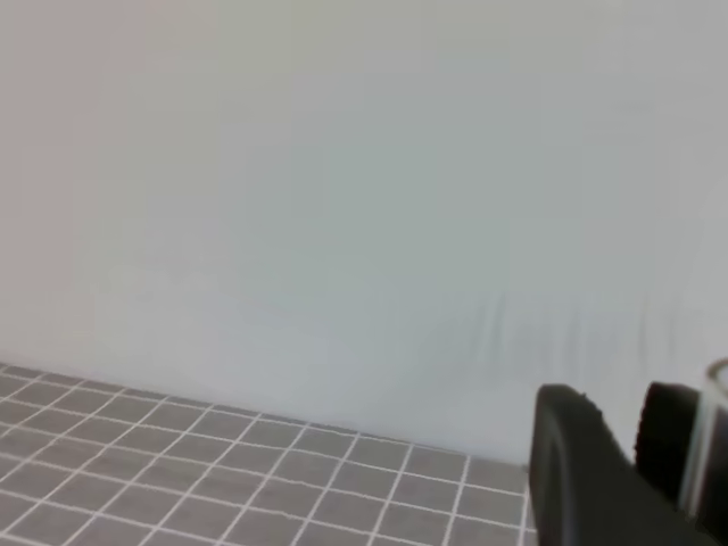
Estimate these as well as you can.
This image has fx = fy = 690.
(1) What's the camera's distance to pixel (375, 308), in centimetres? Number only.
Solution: 56.1
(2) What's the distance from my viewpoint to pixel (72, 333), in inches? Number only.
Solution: 26.8
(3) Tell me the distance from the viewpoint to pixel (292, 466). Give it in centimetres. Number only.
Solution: 55.0
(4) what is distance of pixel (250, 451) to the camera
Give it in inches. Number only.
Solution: 22.5
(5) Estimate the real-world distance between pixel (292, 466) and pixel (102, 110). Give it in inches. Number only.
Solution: 13.2
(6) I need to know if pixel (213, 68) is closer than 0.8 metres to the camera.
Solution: Yes.
